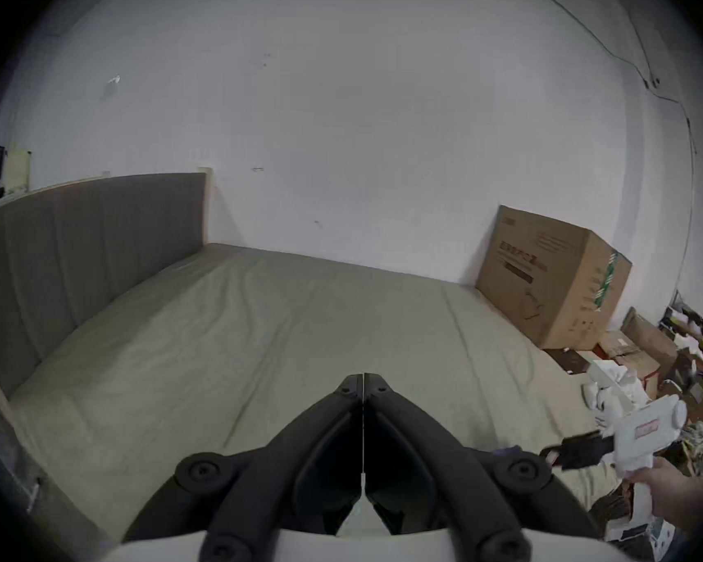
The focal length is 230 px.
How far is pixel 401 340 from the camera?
614 millimetres

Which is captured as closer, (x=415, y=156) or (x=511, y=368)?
(x=511, y=368)

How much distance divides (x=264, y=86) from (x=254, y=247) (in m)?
0.808

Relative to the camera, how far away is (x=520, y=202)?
1.058 metres

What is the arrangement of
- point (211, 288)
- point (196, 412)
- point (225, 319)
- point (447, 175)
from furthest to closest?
1. point (447, 175)
2. point (211, 288)
3. point (225, 319)
4. point (196, 412)

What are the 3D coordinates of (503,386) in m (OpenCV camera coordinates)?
(0.387, 0.274, 0.477)

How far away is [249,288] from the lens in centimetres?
71.8

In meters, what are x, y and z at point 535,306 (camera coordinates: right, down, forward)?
(0.754, 0.107, 0.756)

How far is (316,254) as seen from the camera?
44.78 inches

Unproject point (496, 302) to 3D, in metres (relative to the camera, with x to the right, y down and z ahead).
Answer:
(0.728, 0.110, 1.026)

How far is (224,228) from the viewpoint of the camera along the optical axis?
1.059 meters

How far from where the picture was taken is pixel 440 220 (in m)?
1.095

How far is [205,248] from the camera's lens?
0.973m

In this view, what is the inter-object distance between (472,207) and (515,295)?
0.506 metres

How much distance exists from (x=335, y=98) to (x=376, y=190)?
0.486m

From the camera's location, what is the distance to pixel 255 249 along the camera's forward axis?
1.085m

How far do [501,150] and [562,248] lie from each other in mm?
644

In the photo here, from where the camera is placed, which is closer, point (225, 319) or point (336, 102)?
point (225, 319)

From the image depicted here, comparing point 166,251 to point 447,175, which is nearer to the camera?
point 166,251

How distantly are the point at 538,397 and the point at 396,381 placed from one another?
1.356ft

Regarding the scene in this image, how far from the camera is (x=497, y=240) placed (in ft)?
3.559

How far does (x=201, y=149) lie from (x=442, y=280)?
1440 mm

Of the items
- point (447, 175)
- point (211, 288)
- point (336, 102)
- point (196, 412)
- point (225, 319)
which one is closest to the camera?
point (196, 412)
